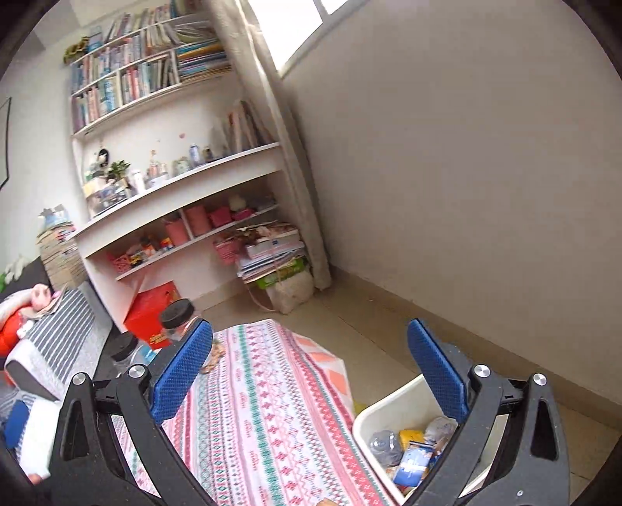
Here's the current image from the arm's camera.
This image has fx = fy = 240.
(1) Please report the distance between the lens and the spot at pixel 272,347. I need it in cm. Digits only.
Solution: 52.0
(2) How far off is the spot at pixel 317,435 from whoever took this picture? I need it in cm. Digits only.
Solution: 29.3
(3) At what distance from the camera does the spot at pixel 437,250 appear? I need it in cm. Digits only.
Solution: 60.7
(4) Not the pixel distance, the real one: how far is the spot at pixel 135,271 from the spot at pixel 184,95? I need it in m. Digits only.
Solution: 1.005
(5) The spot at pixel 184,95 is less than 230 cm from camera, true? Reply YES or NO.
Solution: YES
